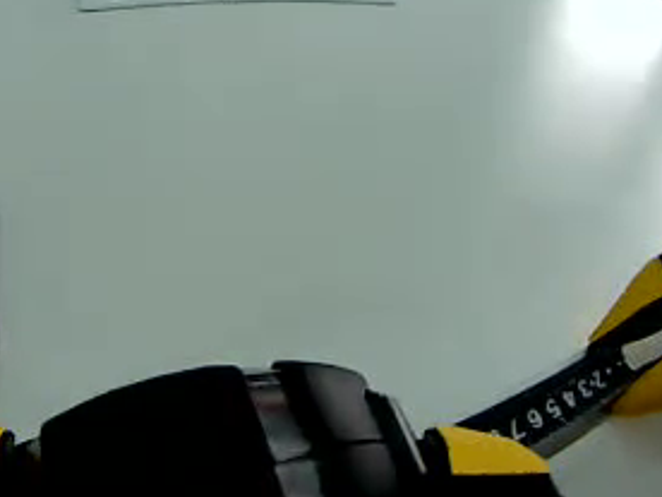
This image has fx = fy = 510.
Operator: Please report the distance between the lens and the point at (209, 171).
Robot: Depth: 0.23 m.
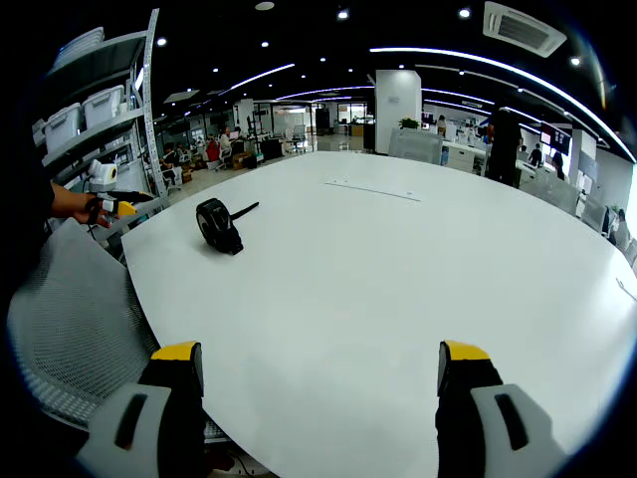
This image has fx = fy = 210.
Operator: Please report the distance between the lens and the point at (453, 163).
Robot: Depth: 2.40 m.
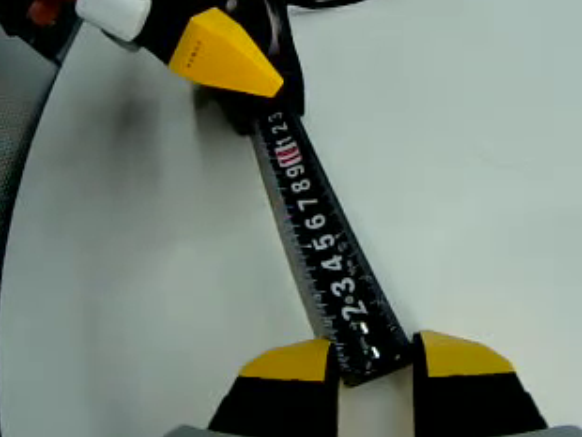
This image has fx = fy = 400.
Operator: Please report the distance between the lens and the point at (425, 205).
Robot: Depth: 0.16 m.
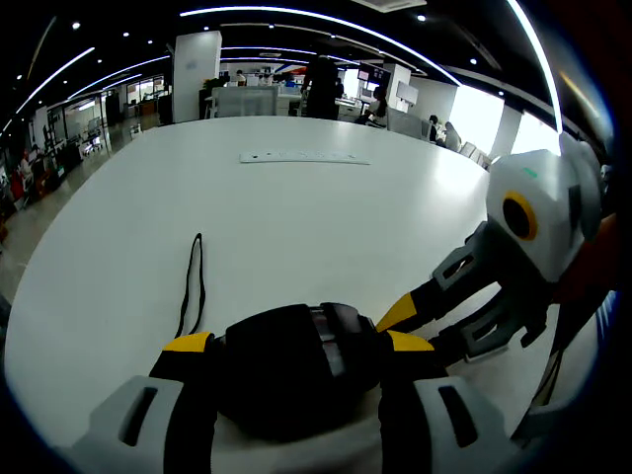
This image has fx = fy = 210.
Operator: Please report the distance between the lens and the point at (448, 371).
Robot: Depth: 0.13 m.
